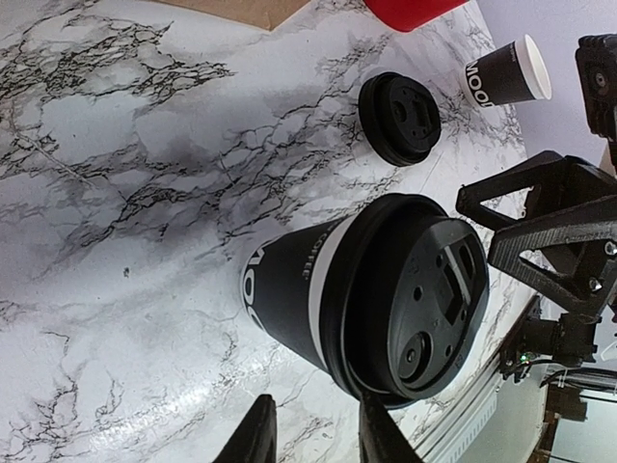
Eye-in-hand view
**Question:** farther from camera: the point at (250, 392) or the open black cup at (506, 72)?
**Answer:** the open black cup at (506, 72)

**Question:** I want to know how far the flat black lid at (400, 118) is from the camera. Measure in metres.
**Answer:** About 0.260 m from the camera.

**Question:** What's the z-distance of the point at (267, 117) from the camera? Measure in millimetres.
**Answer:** Roughly 212 mm.

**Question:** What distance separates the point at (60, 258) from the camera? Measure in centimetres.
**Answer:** Maybe 13.7 cm.

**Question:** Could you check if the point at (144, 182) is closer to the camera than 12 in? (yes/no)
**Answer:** Yes

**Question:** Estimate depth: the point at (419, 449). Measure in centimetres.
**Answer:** It's 30.8 cm away.

